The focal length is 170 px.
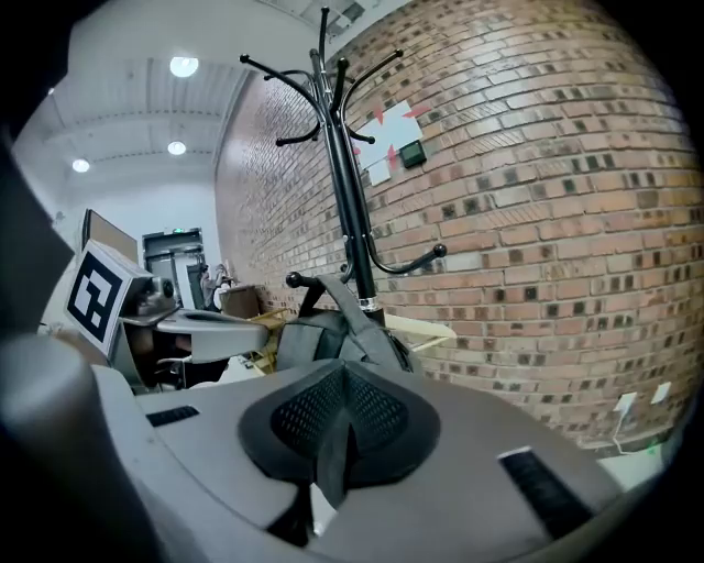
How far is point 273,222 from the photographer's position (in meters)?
1.345

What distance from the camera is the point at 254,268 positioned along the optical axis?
1967mm

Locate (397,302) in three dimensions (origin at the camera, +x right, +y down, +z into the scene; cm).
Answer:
(19.9, 9.8, 70.0)

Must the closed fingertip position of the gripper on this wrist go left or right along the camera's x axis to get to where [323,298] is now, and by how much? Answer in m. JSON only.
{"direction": "left", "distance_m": 0.168}

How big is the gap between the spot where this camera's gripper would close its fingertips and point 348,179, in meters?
0.283

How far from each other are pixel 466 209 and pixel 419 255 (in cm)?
23.0

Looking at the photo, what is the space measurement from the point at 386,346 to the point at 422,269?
1.577ft

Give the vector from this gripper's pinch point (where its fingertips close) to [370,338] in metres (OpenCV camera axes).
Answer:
(0.030, 0.018, 0.089)

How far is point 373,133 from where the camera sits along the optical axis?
22.97 inches

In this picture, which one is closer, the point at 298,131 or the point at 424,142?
the point at 424,142

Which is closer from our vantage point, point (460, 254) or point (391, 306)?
point (460, 254)

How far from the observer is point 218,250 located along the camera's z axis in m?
4.098

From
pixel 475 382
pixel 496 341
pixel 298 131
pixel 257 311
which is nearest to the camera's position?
pixel 496 341

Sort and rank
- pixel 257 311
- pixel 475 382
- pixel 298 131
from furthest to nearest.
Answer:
1. pixel 257 311
2. pixel 298 131
3. pixel 475 382

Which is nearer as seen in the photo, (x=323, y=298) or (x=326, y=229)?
(x=326, y=229)

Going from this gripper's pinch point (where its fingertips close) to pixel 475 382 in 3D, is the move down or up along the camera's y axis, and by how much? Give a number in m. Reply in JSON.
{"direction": "down", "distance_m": 0.352}

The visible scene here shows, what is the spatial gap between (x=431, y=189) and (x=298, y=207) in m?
0.849

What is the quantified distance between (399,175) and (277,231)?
1.096 meters

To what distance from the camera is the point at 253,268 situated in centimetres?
200.2

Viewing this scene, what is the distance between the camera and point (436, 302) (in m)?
0.583

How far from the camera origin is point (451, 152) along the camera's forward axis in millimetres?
426

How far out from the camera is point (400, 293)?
679mm

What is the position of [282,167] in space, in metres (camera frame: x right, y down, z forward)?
(-0.541, -0.879, 1.098)

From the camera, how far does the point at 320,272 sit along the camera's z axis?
3.334 feet

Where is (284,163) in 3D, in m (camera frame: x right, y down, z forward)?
(-0.513, -0.894, 1.067)

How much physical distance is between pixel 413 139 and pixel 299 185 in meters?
0.766

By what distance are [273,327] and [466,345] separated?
142.3 cm
